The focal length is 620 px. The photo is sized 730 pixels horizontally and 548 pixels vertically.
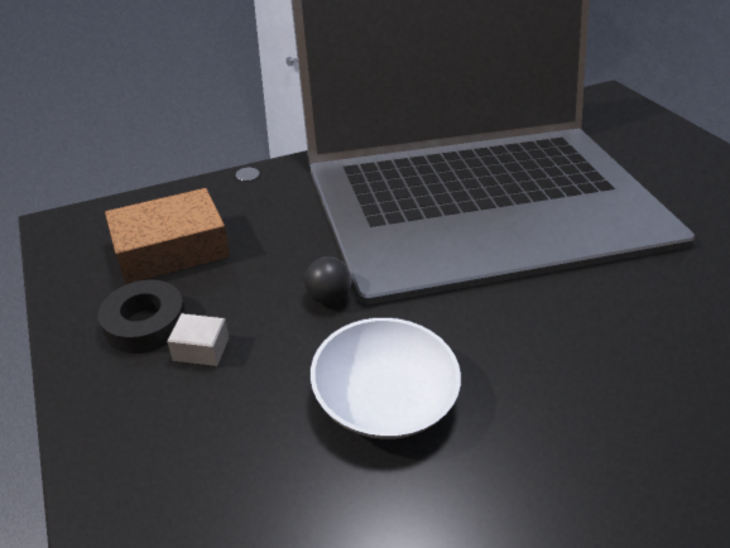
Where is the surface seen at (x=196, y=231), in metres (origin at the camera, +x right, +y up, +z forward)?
(-0.148, 0.037, 0.546)

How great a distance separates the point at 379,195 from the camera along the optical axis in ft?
2.078

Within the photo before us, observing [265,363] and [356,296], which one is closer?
[265,363]

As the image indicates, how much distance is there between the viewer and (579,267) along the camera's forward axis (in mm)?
569

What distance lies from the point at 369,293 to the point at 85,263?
0.265 meters

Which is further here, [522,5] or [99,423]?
[522,5]

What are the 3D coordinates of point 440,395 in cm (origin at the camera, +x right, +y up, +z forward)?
(5.4, -8.7, 44.7)

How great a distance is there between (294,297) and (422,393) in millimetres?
146

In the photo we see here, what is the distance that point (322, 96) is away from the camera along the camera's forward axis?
0.655 meters

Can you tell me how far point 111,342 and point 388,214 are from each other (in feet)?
0.905

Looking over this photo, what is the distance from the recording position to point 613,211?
0.618 meters

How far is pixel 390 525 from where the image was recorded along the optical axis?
38.7 centimetres

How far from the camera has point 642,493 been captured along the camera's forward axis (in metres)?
0.406

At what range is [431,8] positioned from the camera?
64.8 cm

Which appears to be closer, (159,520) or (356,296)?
(159,520)

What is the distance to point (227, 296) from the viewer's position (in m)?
0.539

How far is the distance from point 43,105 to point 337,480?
8.611ft
